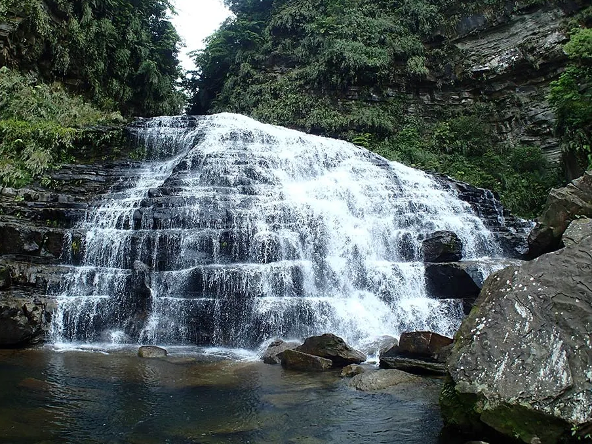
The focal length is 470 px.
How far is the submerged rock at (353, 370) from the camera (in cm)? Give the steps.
Endpoints: (339, 375), (363, 366)
Actual size ≈ 41.0 cm
Size in pixels = √((363 − 339)² + (375 − 366)²) = 26 px
Distance from the camera = focal length × actual size ÷ size in pixels = 470 × 41.0 ÷ 26 = 741.2 cm
